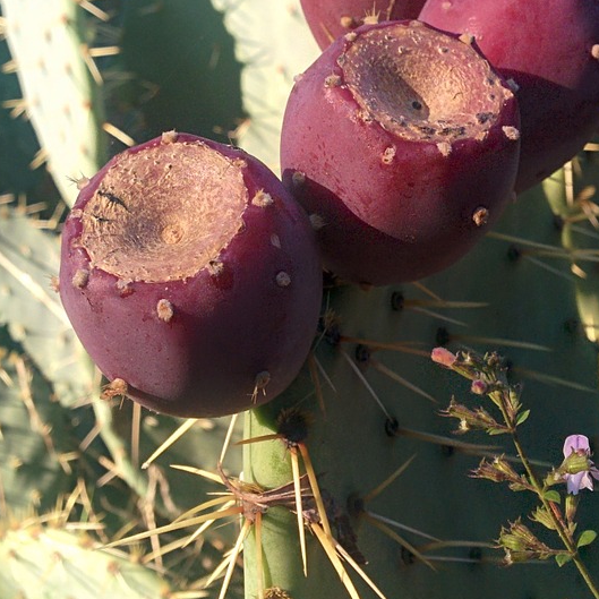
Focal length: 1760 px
[INFO] deeper of the prickly pear cactus located at (419, 524) and the thin green stem located at (572, 548): prickly pear cactus
[INFO] estimated width of the pink prickly pear fruit located at (189, 279) (inches): 2
[INFO] the sunken fruit top located at (421, 83)–the prickly pear cactus located at (419, 524) distance (inches): 5
